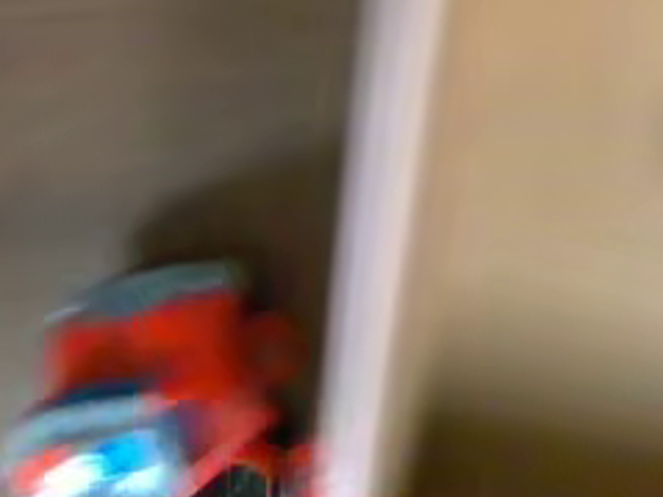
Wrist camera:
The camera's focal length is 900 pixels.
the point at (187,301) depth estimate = 25.9 centimeters
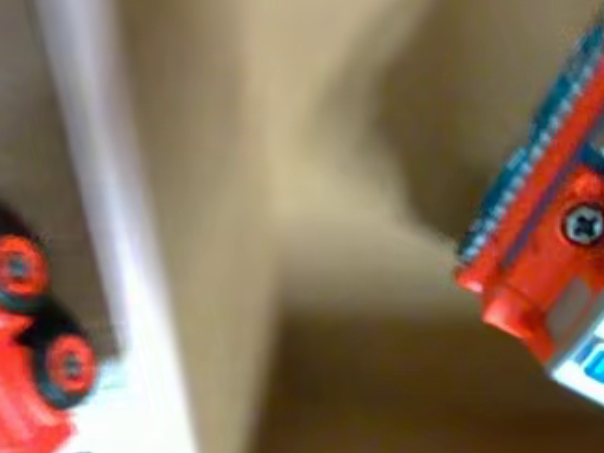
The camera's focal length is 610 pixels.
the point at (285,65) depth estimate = 20.2 centimeters
